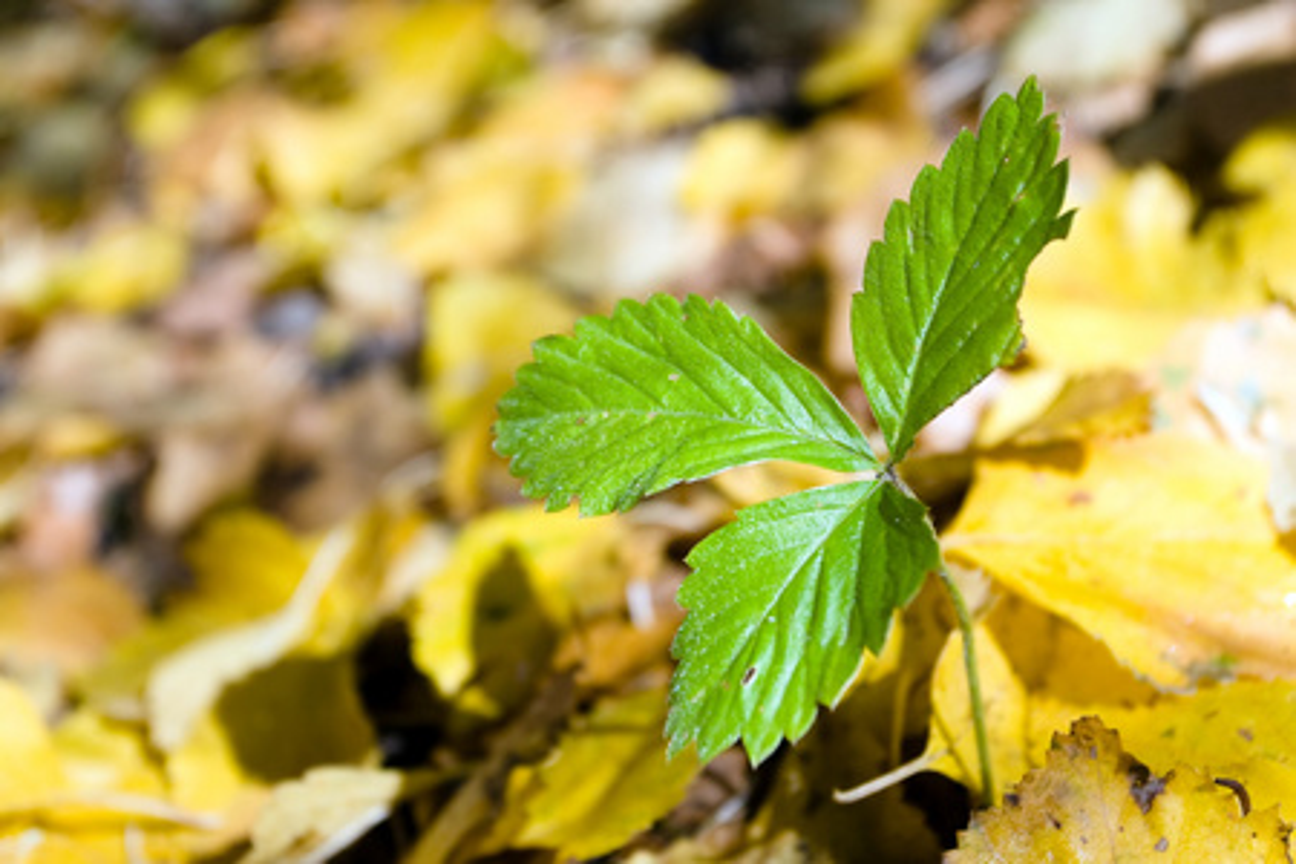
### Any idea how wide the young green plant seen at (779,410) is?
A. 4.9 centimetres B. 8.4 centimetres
A. 4.9 centimetres

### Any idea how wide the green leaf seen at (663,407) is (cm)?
2.0 centimetres

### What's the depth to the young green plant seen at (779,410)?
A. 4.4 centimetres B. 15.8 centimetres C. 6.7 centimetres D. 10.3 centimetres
B. 15.8 centimetres

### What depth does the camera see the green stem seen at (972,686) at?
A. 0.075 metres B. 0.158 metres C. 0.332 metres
B. 0.158 metres

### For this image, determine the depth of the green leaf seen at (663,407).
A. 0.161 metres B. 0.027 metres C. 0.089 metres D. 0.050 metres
A. 0.161 metres

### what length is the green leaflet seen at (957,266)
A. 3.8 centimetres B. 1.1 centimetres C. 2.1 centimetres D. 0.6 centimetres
A. 3.8 centimetres

